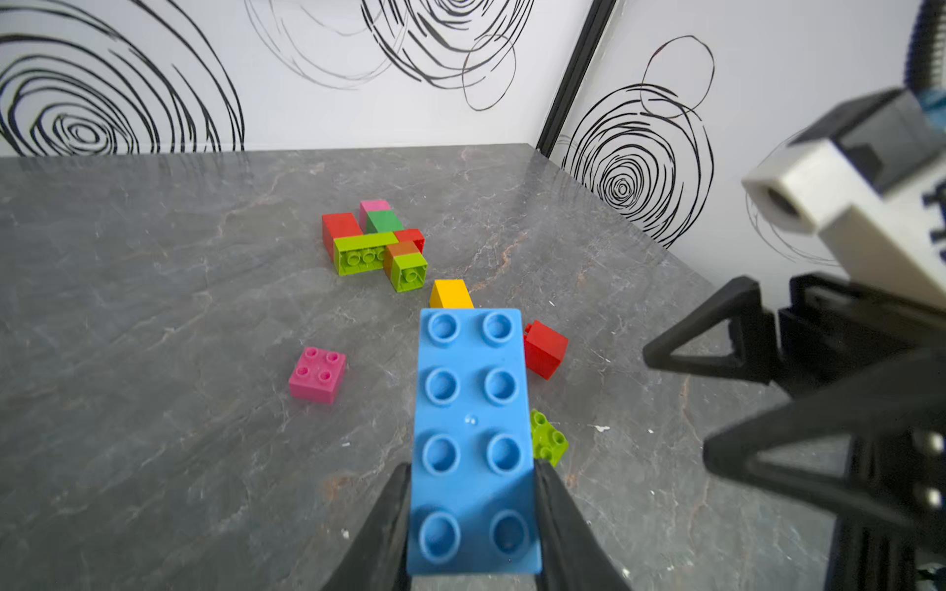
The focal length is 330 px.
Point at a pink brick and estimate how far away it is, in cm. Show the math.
Location: (320, 368)
Edges: (294, 370), (341, 380)
Apparent span = √((341 − 294)² + (380 − 370)²) = 48 px
True span ≈ 3.5 cm
Distance from the camera = focal length × true span ÷ apparent span = 330 × 3.5 ÷ 48 = 24.1 cm
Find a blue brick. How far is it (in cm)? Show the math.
Location: (474, 532)
Edges: (414, 442), (530, 440)
Apparent span = √((530 − 414)² + (442 − 440)²) = 116 px
True span ≈ 3.0 cm
Distance from the camera = focal length × true span ÷ apparent span = 330 × 3.0 ÷ 116 = 8.5 cm
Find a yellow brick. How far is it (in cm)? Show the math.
Location: (448, 296)
Edges: (431, 294), (468, 294)
Apparent span = 468 − 431 = 37 px
True span ≈ 3.7 cm
Distance from the camera = focal length × true span ÷ apparent span = 330 × 3.7 ÷ 37 = 33.0 cm
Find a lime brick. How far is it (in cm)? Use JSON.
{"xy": [550, 444], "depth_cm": 22.3}
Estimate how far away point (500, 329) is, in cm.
10.1
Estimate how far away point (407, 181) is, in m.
0.517
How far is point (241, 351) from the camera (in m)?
0.267
